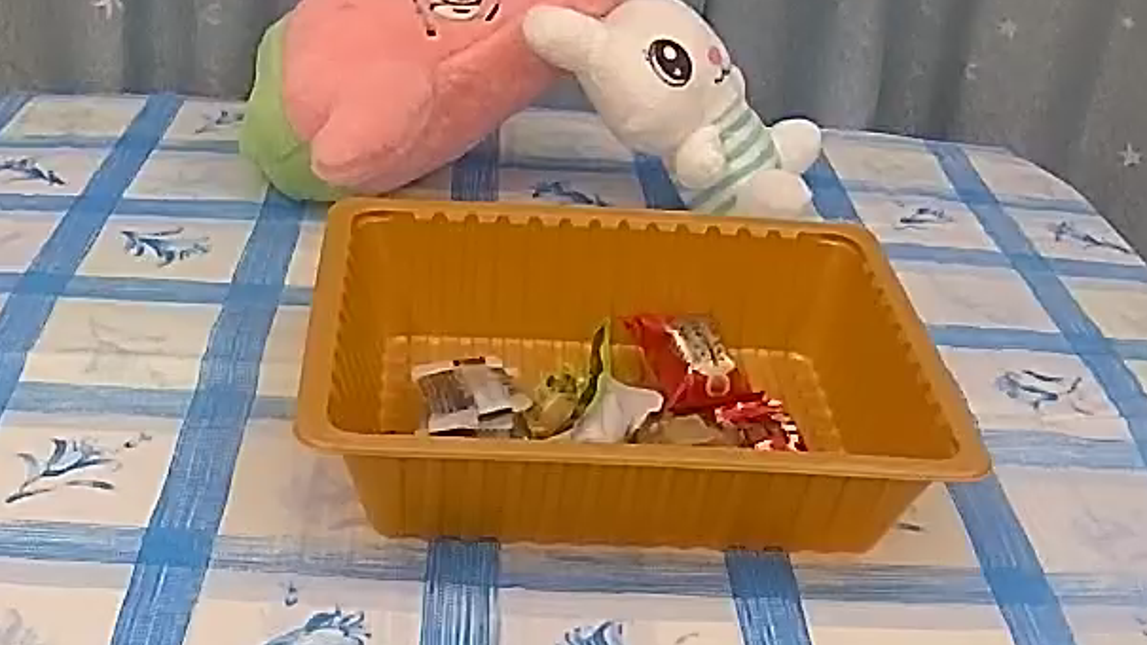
To push the pink plush at (385, 78) off the nearer of the photo's left and right edges, which side of it do I poke, right or left?
A) right
B) left
A)
Putting the white bunny plush at (660, 78) into the spot the pink plush at (385, 78) currently occupies means moving it which way in the image, right or left?
A) right
B) left
B)
